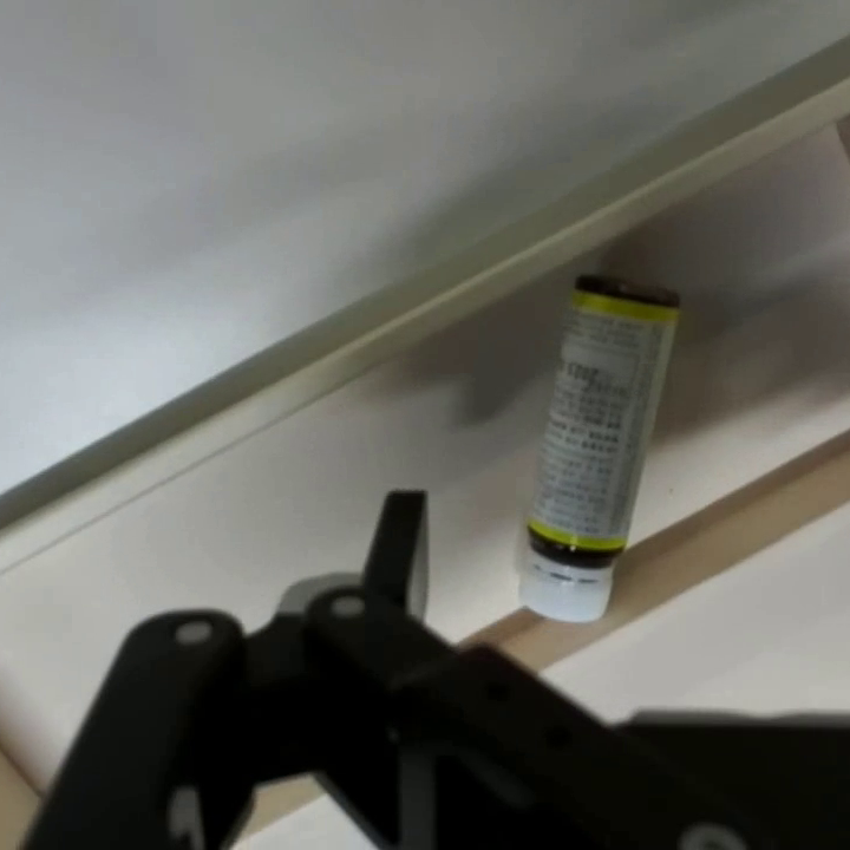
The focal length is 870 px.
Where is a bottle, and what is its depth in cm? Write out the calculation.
Pixel: (620, 328)
Edge pixels: (557, 619), (630, 282)
Span in the image = √((630 − 557)² + (619 − 282)²) = 345 px
Real span ≈ 8.0 cm
Distance from the camera = focal length × real span ÷ span in the image = 870 × 8.0 ÷ 345 = 20.2 cm
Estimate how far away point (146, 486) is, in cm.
18.3
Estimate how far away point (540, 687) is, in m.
0.092
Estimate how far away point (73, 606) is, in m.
0.205
